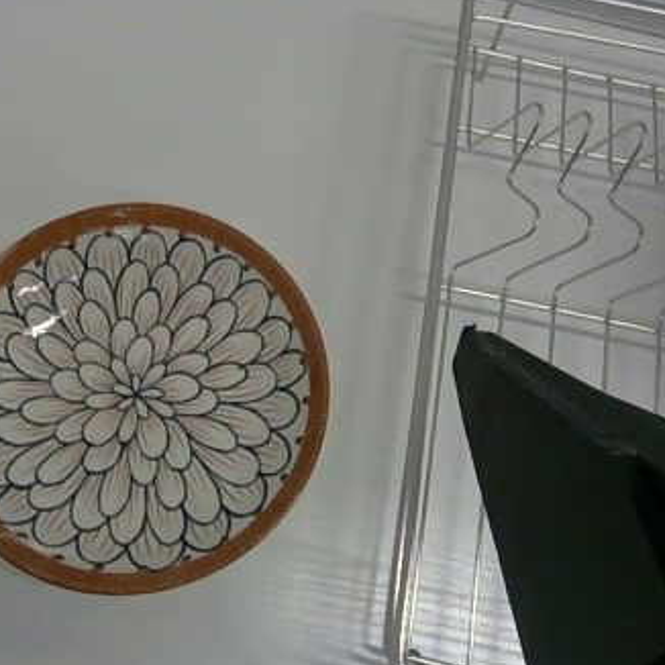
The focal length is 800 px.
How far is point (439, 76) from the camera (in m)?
0.54
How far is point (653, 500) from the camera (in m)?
0.08
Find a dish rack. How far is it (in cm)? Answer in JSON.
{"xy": [645, 103], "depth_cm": 54.3}
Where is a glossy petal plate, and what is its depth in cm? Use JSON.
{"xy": [156, 413], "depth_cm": 43.1}
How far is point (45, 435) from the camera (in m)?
0.42
